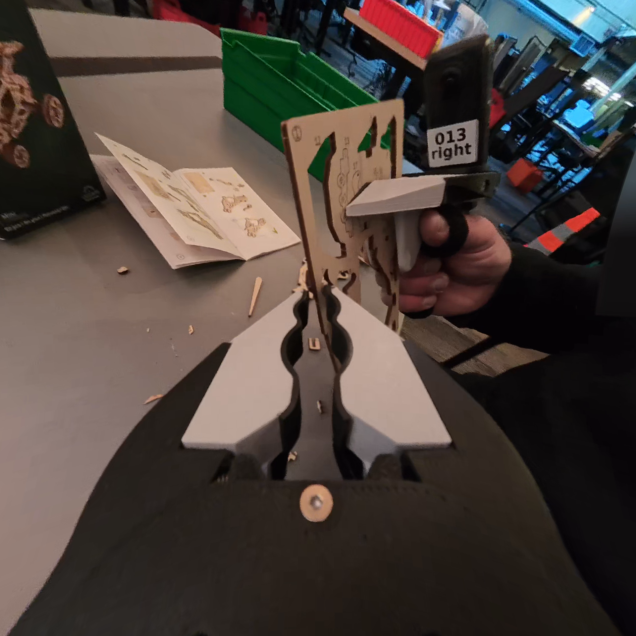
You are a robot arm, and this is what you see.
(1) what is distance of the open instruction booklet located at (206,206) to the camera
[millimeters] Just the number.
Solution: 329
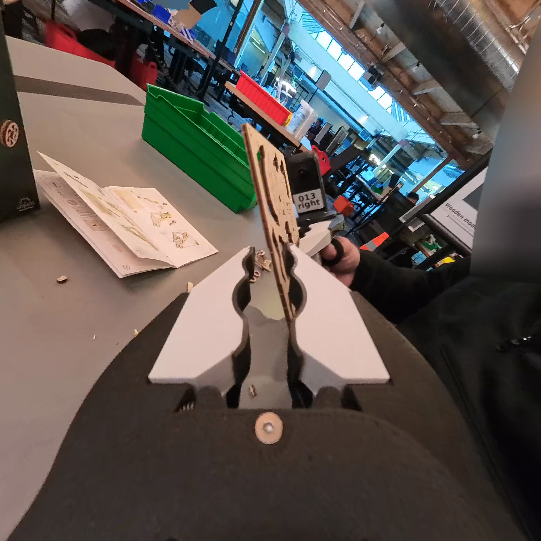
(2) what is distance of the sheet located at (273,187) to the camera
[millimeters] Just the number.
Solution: 173
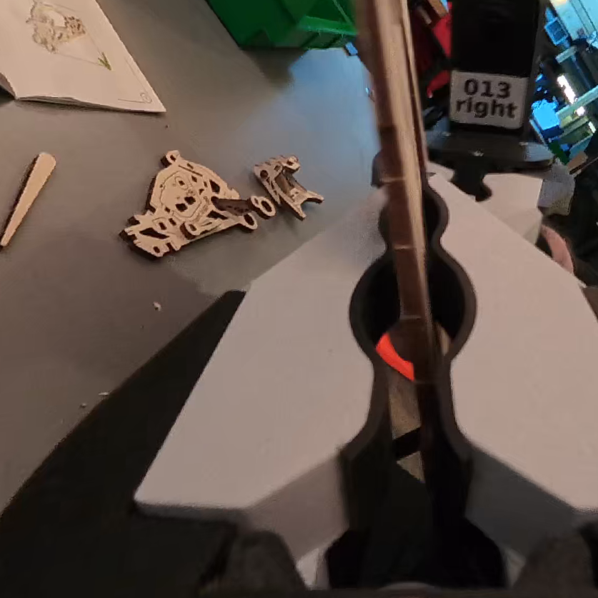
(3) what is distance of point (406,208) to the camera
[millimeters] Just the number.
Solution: 97
